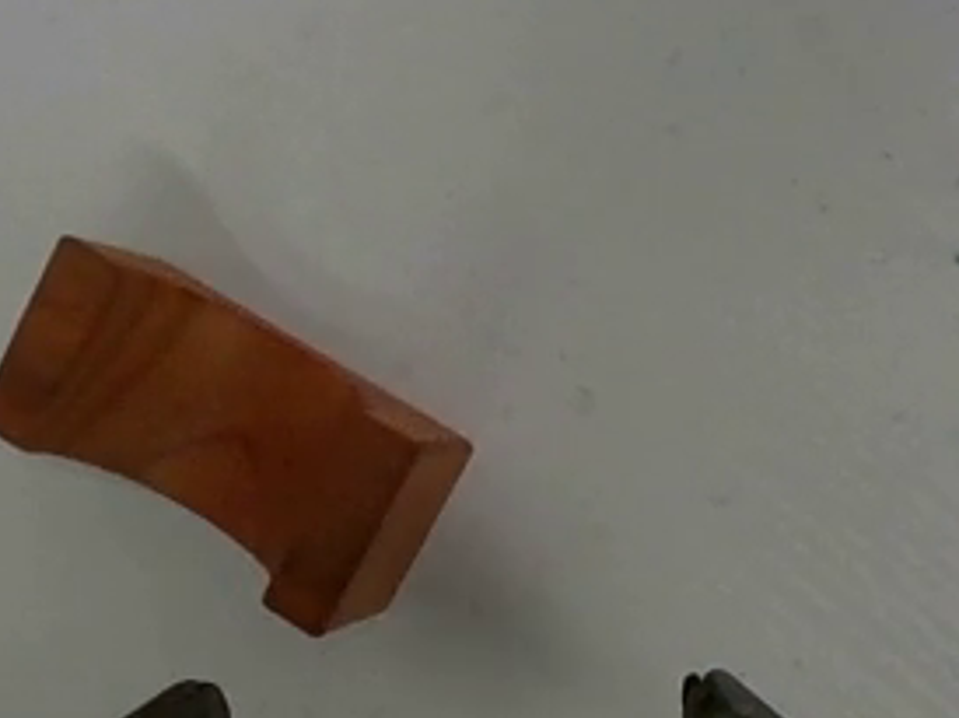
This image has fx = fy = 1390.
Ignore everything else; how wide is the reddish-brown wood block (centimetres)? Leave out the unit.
2.8
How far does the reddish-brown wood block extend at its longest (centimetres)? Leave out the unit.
6.3
